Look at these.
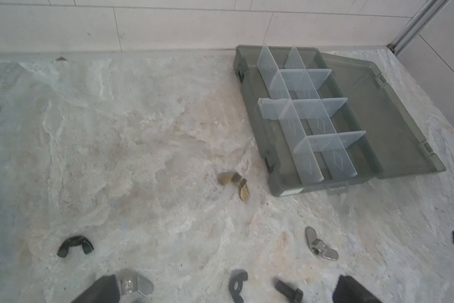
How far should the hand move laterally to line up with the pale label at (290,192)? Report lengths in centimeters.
10.6 centimeters right
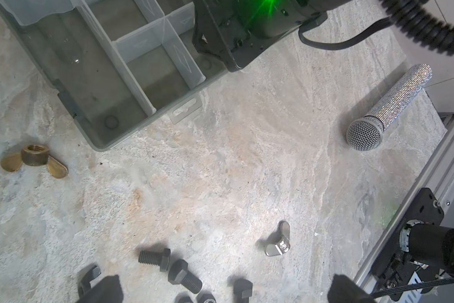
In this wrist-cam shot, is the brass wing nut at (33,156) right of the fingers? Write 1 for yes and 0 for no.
0
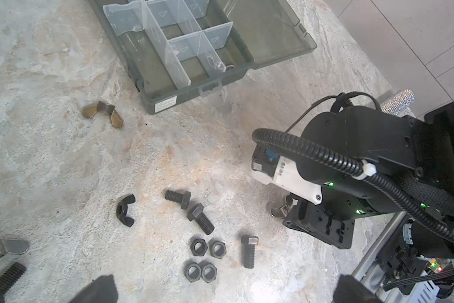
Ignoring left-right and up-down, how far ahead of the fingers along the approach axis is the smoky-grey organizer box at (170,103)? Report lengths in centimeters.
29.2 centimeters
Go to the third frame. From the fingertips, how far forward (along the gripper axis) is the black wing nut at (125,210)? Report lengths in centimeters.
17.9 centimeters
